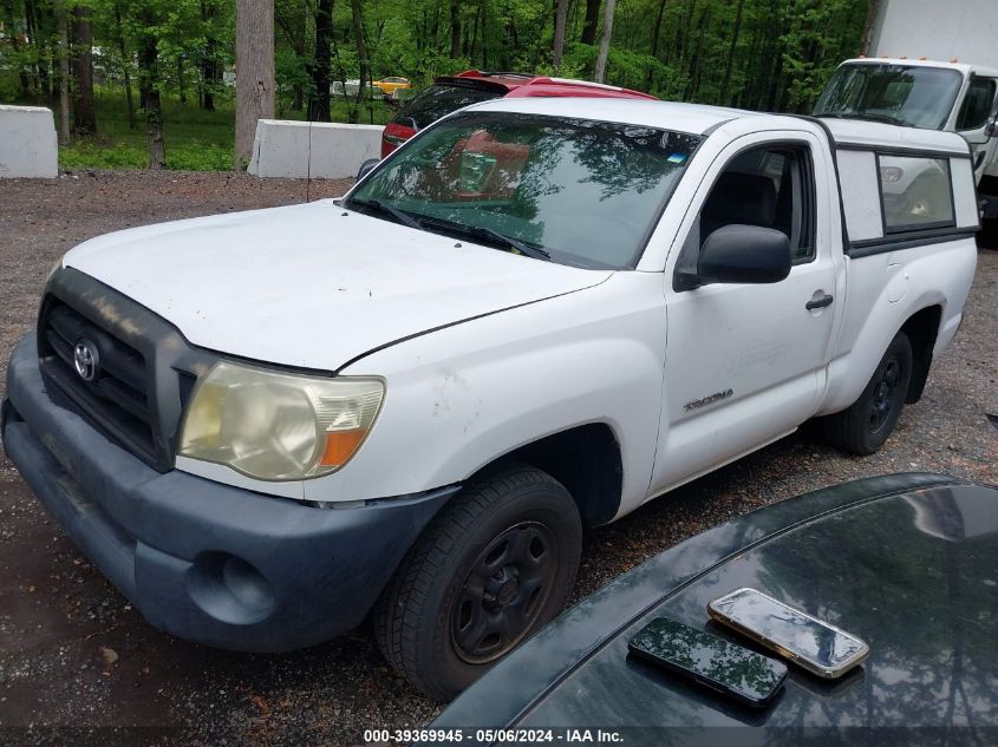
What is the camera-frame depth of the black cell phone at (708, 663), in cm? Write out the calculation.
Edges: (637, 632), (780, 691)
Actual span across the view ≈ 26.5 cm
Span in pixels = √((780 - 637)² + (691 - 632)²) = 155 px
Focal length ≈ 860 px
Depth = focal length × actual span / span in pixels = 860 × 26.5 / 155 = 147.0 cm
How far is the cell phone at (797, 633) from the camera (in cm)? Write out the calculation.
Edges: (718, 597), (857, 666)
Actual span across the view ≈ 28.1 cm
Span in pixels = √((857 - 718)² + (666 - 597)²) = 155 px
Depth = focal length × actual span / span in pixels = 860 × 28.1 / 155 = 155.9 cm
